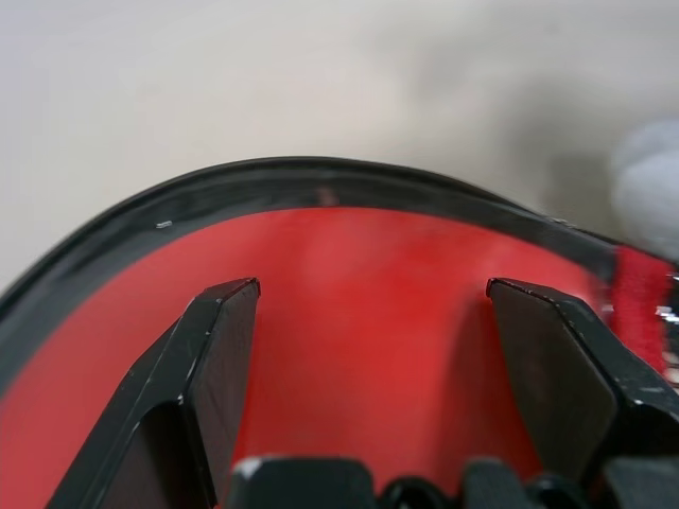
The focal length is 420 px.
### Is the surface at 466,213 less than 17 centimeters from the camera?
Yep.

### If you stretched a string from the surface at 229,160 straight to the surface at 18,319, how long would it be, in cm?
They're about 8.6 centimeters apart.

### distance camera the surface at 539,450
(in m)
The depth is 0.078 meters.

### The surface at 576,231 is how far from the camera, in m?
Depth: 0.114 meters.

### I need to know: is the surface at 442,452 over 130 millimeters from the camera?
Nope.

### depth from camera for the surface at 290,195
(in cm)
Somewhere near 13.3 centimeters.

